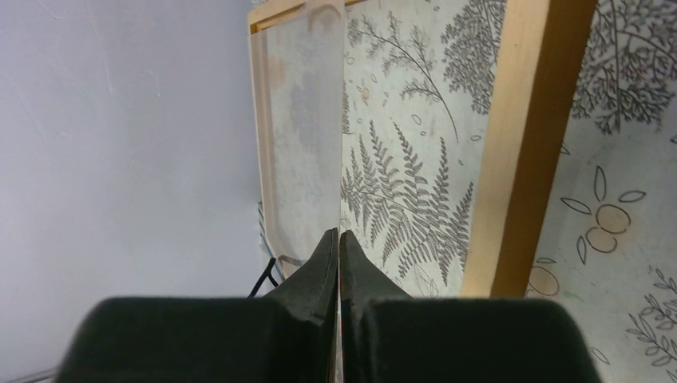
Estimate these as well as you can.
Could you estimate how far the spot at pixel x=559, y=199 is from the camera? Maybe 4.7 inches.
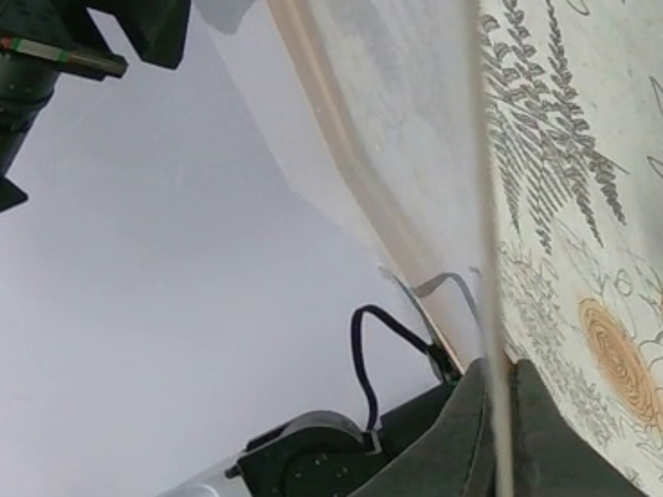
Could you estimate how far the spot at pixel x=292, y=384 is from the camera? Maybe 32.1 inches.
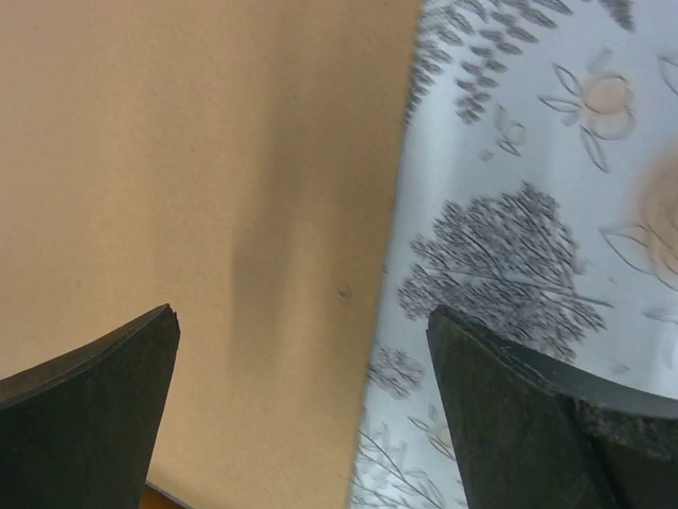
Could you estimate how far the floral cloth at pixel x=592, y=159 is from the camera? Maybe 5.2 inches.
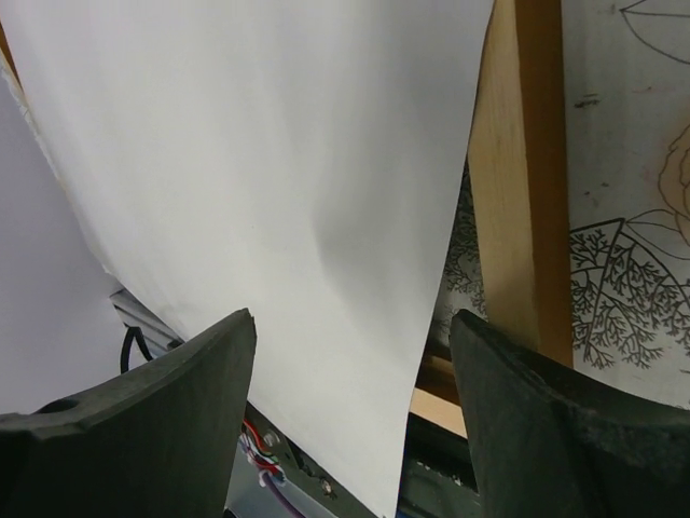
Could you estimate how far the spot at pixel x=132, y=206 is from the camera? Maybe 14.8 inches.
